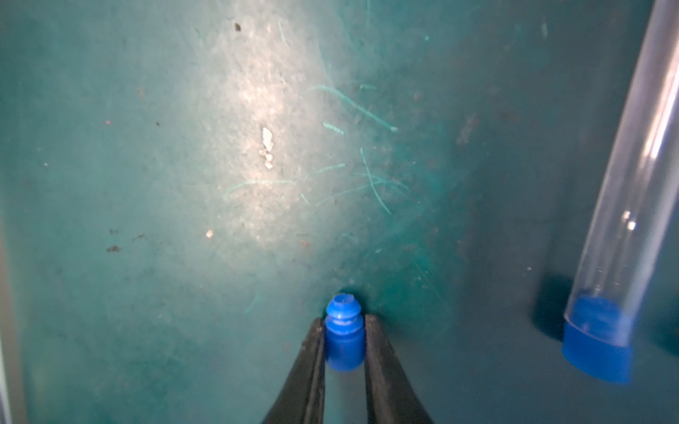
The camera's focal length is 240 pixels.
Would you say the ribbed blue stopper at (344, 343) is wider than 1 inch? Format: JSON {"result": false}
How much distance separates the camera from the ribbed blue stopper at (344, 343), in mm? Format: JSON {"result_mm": 85}
